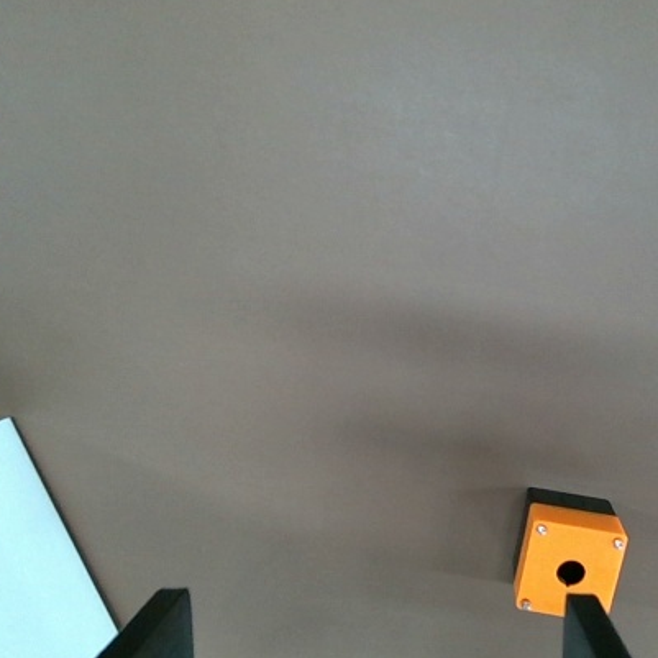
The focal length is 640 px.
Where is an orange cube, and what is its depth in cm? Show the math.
Position in the image: (570, 552)
Edge pixels: (560, 616), (581, 496)
Size in the image = sqrt((581 - 560)^2 + (616 - 496)^2) = 122 px
Actual size: about 9.5 cm
Depth = focal length * actual size / size in the image = 640 * 9.5 / 122 = 49.8 cm
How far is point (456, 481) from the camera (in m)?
0.539
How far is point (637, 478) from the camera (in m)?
0.525
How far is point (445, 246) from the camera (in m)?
0.491
